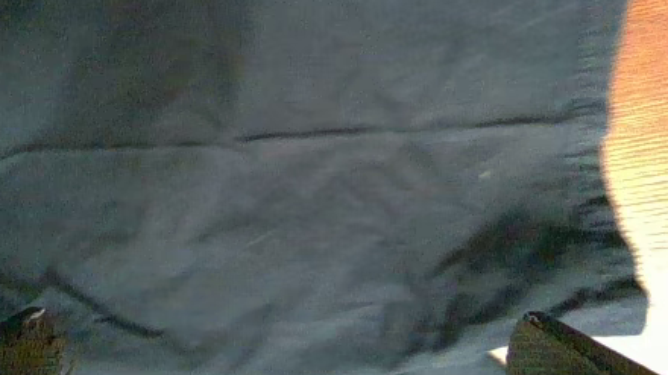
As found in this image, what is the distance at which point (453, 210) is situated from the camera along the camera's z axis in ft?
0.731

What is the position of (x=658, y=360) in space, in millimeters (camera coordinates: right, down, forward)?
(144, 77, 240)

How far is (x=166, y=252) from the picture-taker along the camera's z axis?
208 mm

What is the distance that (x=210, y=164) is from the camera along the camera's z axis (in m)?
0.219

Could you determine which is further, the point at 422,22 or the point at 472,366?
the point at 472,366

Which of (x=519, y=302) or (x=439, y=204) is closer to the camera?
(x=519, y=302)

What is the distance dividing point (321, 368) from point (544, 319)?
0.123m

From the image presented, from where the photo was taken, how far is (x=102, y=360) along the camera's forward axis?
189 millimetres

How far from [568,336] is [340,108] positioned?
14.7cm

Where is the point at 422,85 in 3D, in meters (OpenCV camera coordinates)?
(0.038, -0.044, 0.215)

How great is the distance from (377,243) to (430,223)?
25 mm

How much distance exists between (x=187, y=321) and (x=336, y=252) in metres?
0.067

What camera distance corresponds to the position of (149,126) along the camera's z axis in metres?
0.215

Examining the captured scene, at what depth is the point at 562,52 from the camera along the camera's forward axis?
214 millimetres

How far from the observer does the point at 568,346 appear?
0.274 ft

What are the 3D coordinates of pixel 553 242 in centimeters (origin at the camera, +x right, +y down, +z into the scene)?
(8.5, 2.1, 20.4)

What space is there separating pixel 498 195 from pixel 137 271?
0.518 ft

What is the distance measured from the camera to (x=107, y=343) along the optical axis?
18.9cm

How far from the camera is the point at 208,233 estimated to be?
21.9cm

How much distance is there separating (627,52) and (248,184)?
17.0 centimetres

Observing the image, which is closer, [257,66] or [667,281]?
[257,66]
